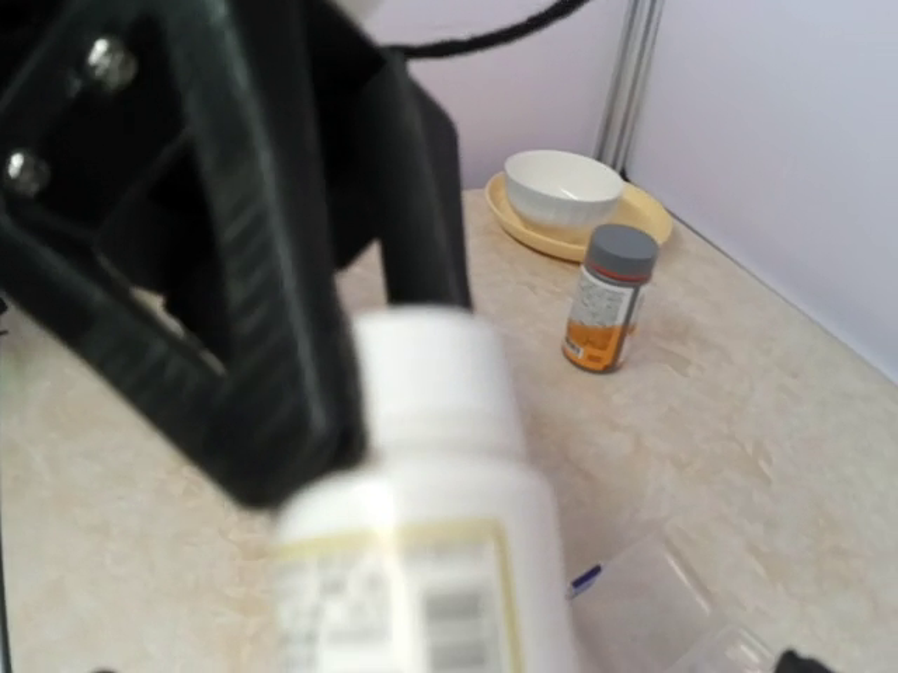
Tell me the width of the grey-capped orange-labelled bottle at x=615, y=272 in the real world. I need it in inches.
1.9 in or so.
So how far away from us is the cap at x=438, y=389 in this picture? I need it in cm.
7.3 cm, roughly.
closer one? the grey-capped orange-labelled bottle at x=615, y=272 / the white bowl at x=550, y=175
The grey-capped orange-labelled bottle is the nearer one.
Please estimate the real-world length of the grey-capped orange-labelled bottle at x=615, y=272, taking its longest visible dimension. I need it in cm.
close to 11.4 cm
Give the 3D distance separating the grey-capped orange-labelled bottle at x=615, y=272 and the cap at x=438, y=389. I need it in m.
It comes to 0.449 m.
